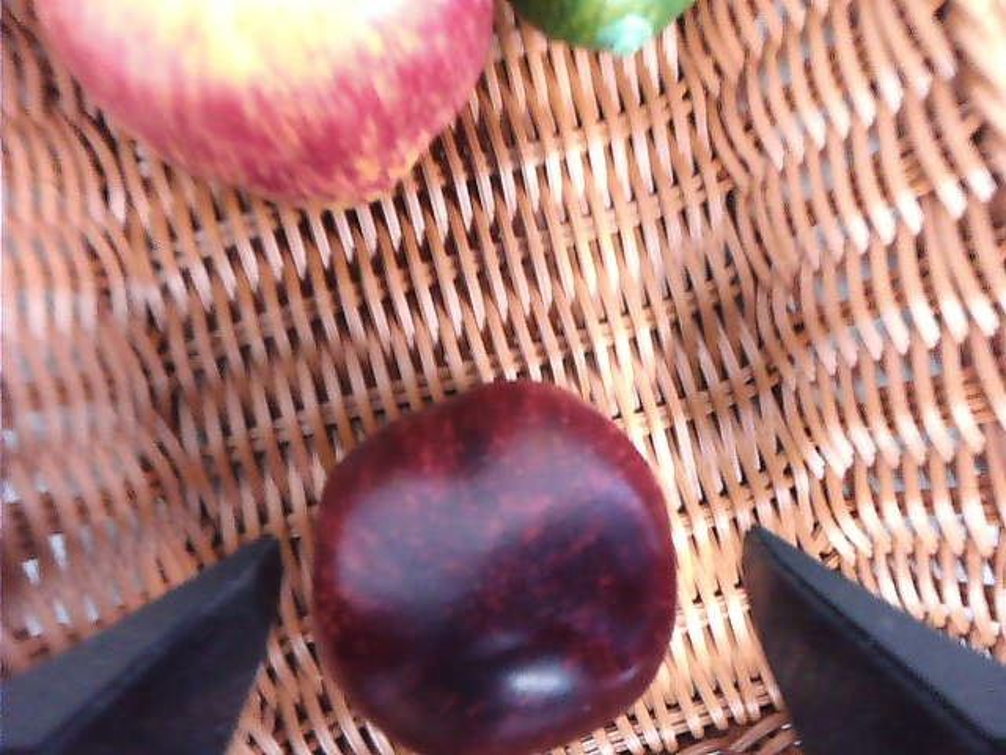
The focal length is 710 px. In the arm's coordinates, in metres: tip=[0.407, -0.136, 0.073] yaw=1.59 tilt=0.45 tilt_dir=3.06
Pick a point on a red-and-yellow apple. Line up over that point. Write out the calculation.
Red-and-yellow apple: pixel (291, 98)
Spot straight below the gripper: (520, 550)
Offset right in the image: about -0.033 m
Offset up in the image: about 0.066 m
Image right, in the arm's axes = (cos(yaw), sin(yaw)) = (cos(1.59), sin(1.59)) = (-0.019, 1.000)
Image up, in the arm's axes = (-sin(yaw), cos(yaw)) = (-1.000, -0.019)
Move = offset right * image right + offset up * image up = -0.033 * (-0.019, 1.000) + 0.066 * (-1.000, -0.019) = (-0.065, -0.034) m
Target = tip + move = (0.407, -0.136) + (-0.065, -0.034) = (0.342, -0.170) m
Distance to move = sqrt((-0.065)^2 + (-0.034)^2) = 0.073 m
Lined up before the move (within 0.02 m)? 0.073 >= 0.02, so no
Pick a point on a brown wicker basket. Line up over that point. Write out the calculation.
Brown wicker basket: pixel (731, 232)
Spot straight below the gripper: (520, 550)
Offset right in the image: about 0.049 m
Offset up in the image: about 0.065 m
Image right, in the arm's axes = (cos(yaw), sin(yaw)) = (cos(1.59), sin(1.59)) = (-0.019, 1.000)
Image up, in the arm's axes = (-sin(yaw), cos(yaw)) = (-1.000, -0.019)
Move = offset right * image right + offset up * image up = 0.049 * (-0.019, 1.000) + 0.065 * (-1.000, -0.019) = (-0.066, 0.048) m
Target = tip + move = (0.407, -0.136) + (-0.066, 0.048) = (0.341, -0.088) m
Distance to move = sqrt((-0.066)^2 + 0.048^2) = 0.082 m
Lined up before the move (within 0.02 m)? 0.082 >= 0.02, so no
